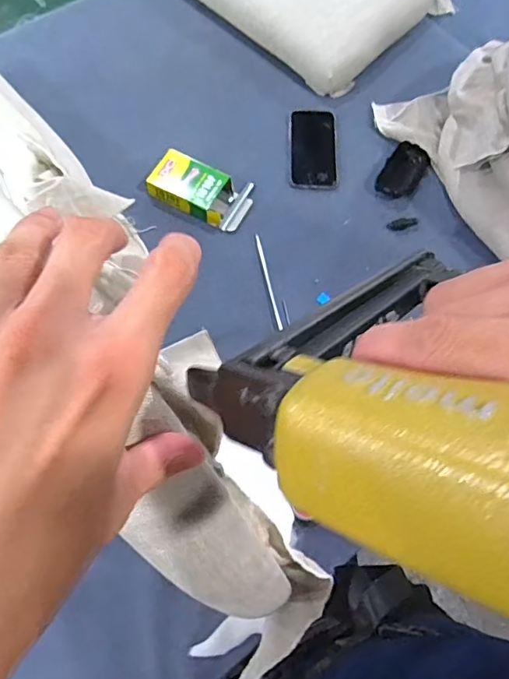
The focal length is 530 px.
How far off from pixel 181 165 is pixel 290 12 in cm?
35.4

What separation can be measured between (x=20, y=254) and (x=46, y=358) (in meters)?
0.06

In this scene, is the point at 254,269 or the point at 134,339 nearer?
the point at 134,339

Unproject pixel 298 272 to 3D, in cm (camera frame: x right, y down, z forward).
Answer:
(6.7, -10.2, 80.5)

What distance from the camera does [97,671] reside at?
596mm

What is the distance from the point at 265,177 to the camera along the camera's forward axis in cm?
86.4

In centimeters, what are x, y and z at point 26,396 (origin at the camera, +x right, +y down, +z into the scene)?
(-6.3, 1.6, 14.6)

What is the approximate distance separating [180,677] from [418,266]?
1.813 feet

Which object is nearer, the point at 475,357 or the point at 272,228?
the point at 475,357

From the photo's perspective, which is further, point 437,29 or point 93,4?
point 437,29

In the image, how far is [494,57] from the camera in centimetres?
76.9

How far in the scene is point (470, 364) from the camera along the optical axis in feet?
0.51

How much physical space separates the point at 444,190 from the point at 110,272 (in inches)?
21.70

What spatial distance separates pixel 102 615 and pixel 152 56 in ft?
2.90

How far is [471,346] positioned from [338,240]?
69.4 centimetres

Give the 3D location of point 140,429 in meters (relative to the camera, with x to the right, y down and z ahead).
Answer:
(-0.047, 0.037, 0.216)

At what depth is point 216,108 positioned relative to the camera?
2.994 ft

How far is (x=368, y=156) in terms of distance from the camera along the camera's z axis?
2.898 ft

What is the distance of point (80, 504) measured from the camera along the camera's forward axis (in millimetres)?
154

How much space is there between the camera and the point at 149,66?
92.8cm

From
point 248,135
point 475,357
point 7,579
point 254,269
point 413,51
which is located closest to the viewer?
point 7,579

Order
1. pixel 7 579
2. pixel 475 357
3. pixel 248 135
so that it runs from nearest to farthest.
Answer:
pixel 7 579, pixel 475 357, pixel 248 135

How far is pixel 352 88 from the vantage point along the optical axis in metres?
0.94
